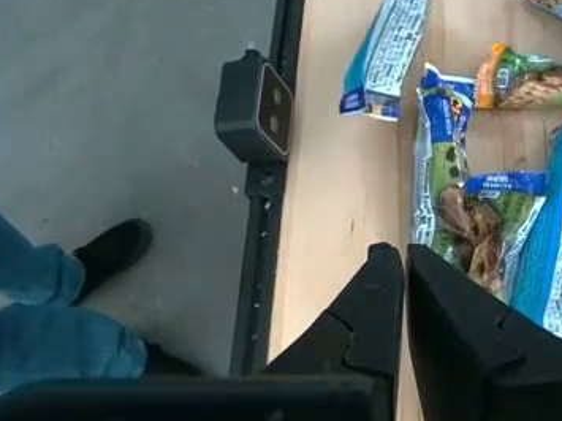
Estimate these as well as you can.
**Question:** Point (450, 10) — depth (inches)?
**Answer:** around 12.4 inches

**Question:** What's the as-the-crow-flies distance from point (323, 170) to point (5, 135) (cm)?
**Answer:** around 150.1 centimeters

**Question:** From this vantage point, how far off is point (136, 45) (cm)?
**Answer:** around 153.2 centimeters

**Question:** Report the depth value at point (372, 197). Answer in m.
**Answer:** around 0.292 meters

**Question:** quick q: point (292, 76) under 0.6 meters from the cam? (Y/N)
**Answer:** Y

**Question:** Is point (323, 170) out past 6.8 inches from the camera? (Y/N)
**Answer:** Y

